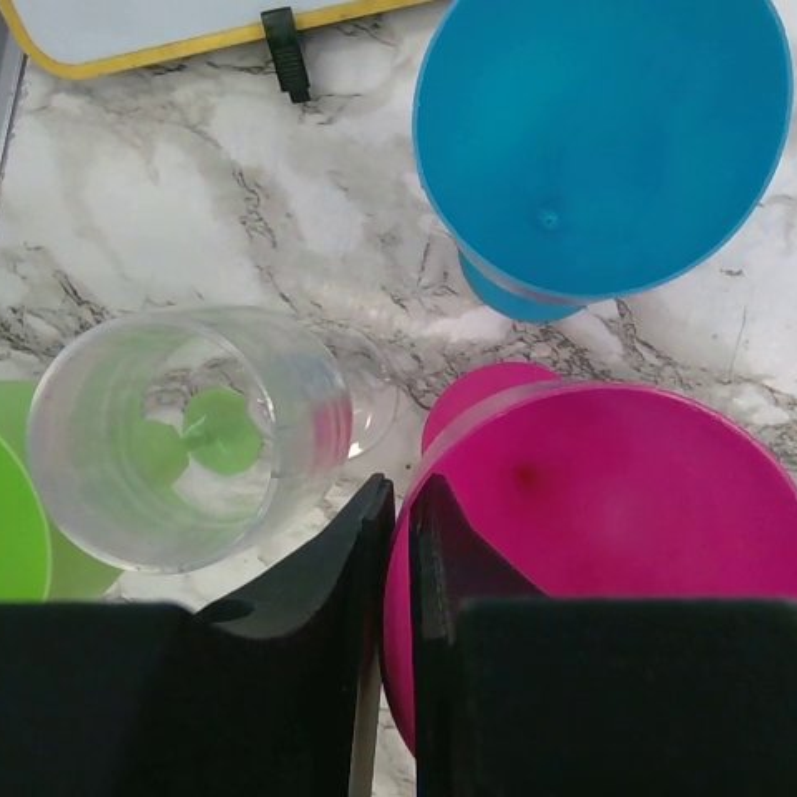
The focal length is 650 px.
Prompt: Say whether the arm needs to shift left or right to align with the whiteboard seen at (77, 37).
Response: left

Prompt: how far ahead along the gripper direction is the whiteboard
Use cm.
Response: 21.7

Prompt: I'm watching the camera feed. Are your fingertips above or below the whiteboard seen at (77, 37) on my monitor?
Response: below

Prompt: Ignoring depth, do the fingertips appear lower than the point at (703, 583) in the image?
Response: no

